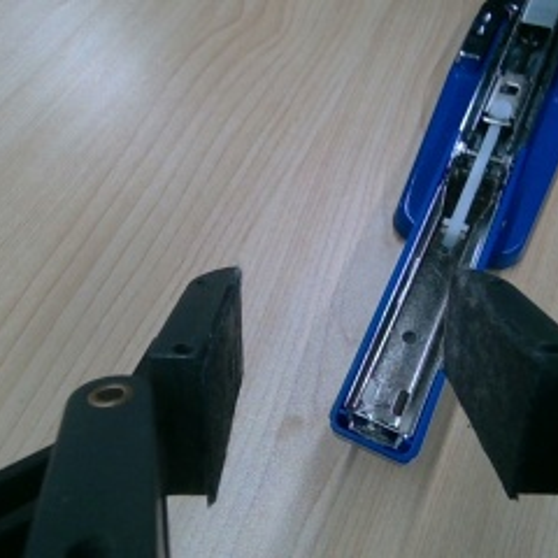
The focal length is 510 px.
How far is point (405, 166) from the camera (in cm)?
21.4
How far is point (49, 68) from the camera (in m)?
0.267
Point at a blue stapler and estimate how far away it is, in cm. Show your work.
Pixel: (512, 96)
Edges: (401, 199), (524, 248)
Span in the image = √((524 - 401)² + (248 - 199)²) = 132 px
Physical span ≈ 4.8 cm
Distance = focal length × physical span / span in the image = 510 × 4.8 / 132 = 18.5 cm
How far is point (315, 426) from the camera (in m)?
0.172
